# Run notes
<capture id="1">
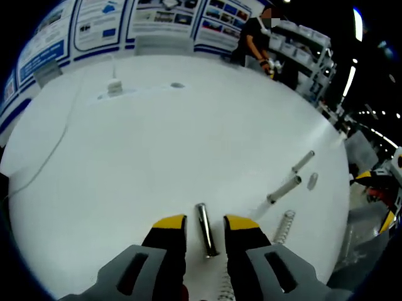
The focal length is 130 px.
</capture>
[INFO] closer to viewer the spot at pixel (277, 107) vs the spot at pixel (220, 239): The spot at pixel (220, 239)
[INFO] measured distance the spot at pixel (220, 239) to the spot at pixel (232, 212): 3.7 cm
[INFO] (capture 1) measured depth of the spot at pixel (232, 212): 14.5 cm
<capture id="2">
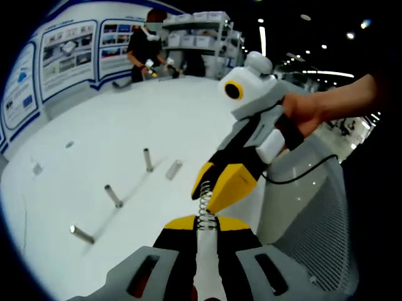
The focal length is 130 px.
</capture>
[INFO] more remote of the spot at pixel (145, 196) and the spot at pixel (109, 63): The spot at pixel (109, 63)
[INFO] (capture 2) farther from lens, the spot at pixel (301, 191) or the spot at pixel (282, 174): The spot at pixel (282, 174)
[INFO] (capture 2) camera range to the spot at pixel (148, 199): 22.5 cm
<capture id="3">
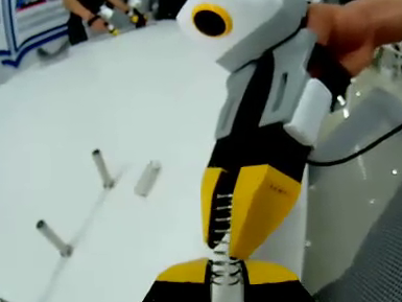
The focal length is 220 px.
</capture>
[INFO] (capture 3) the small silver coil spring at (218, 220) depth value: 12.8 cm
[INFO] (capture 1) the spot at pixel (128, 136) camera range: 17.9 cm
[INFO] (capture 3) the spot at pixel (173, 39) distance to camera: 93.5 cm
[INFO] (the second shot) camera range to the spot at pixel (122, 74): 176.3 cm
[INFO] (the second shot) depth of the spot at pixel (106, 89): 161.0 cm
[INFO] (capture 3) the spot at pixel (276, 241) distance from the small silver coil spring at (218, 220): 12.5 cm
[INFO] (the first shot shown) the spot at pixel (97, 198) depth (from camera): 11.0 cm
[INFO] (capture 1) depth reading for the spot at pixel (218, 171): 17.9 cm
